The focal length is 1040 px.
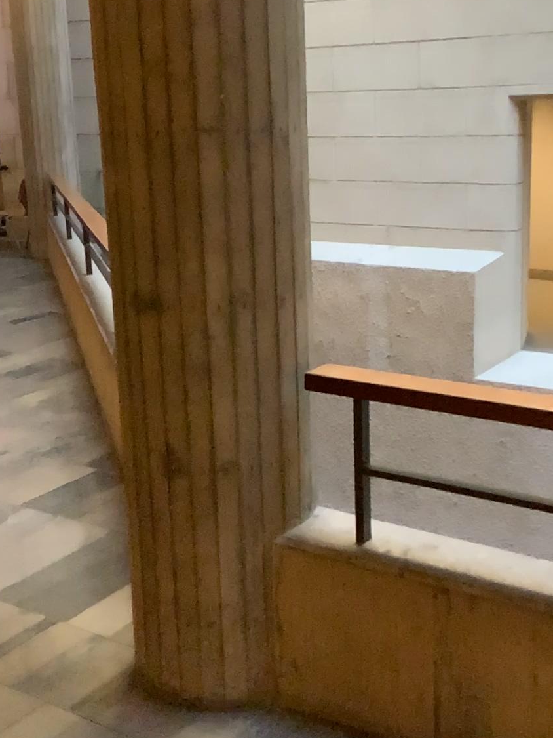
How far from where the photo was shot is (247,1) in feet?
7.85

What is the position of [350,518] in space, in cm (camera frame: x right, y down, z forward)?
(20, 39, 278)

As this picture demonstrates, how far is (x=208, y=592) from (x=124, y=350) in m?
0.69

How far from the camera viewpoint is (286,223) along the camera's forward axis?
2.62 meters

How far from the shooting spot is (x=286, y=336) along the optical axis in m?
2.69

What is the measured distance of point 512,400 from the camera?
2.37m

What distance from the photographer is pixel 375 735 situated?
2.70 m

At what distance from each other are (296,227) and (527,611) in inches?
42.7

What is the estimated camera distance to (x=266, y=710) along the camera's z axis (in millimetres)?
2839

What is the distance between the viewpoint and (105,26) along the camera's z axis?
2.46 metres

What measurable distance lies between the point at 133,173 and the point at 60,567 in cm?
173

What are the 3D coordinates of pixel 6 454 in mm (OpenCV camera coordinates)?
(-1232, 387, 4818)

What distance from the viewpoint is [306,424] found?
2.84 m

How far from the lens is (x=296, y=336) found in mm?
2736

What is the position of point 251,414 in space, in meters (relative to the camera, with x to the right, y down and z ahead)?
(-0.06, 0.12, 2.67)

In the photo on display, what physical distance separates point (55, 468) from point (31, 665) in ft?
5.28
